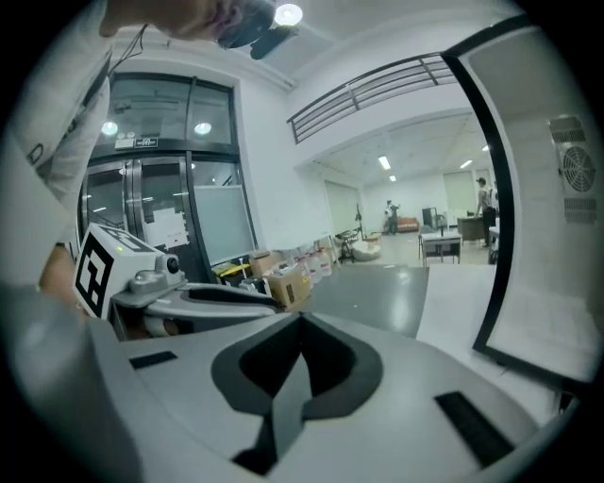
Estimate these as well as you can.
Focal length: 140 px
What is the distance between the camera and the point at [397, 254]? 3.6 m.
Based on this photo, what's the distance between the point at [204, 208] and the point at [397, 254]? 4.6 m.
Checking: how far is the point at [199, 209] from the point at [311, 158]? 2.3 m.
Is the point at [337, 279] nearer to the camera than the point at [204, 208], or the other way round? The point at [204, 208].
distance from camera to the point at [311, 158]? 2.7 m.
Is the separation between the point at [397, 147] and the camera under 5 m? Yes.
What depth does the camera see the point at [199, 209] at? 1.9 m.
